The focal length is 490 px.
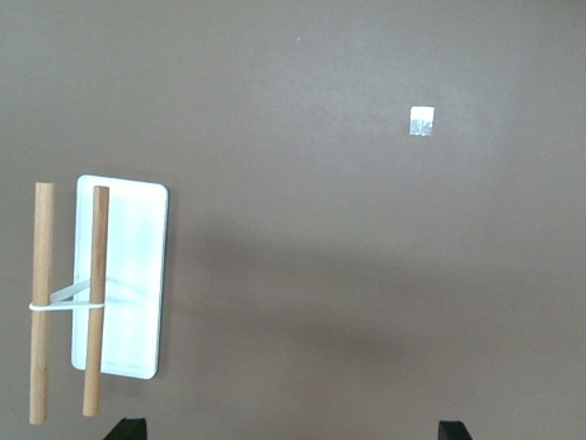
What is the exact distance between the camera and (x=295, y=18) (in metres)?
0.550

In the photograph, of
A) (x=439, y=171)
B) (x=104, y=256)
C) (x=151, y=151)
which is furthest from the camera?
(x=151, y=151)

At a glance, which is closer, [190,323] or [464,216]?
[464,216]

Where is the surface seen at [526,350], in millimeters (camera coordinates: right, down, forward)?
(278, 155, 559)

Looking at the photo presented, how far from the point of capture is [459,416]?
0.579 m

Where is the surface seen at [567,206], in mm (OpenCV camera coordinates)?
(310, -15, 536)

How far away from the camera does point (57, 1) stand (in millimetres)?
581

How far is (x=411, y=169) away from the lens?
1.814 ft

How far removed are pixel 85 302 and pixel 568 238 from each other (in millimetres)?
528

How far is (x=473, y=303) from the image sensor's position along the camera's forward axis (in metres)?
0.561

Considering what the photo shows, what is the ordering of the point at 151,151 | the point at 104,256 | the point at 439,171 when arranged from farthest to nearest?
the point at 151,151 > the point at 439,171 > the point at 104,256

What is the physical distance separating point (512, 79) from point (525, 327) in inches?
11.15

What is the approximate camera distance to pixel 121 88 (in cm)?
58.3

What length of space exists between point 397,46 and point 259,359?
39.7cm

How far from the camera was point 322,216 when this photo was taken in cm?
57.2

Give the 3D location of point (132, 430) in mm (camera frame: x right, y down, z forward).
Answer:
(-46, 60, 141)

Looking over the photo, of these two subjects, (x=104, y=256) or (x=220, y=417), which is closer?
(x=104, y=256)

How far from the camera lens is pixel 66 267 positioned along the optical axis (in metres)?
0.617

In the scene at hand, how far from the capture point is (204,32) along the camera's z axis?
22.20 inches

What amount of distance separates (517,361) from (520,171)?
0.741 ft

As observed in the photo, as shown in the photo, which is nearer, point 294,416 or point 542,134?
point 542,134

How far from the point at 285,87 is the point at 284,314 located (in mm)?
264

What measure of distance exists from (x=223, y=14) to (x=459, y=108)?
0.281 m
